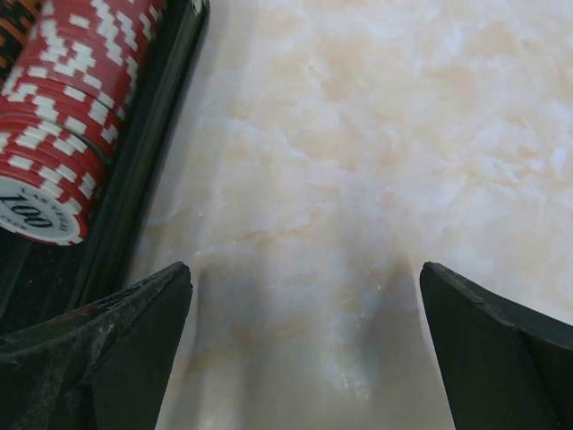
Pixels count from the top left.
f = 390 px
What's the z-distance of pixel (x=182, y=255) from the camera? 6.5 in
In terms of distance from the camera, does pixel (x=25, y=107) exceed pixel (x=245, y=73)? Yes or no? no
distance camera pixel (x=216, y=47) 7.8 in
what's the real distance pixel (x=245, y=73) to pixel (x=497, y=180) 5.3 in
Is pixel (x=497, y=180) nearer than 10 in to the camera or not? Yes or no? yes
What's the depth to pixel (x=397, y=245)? 6.6 in
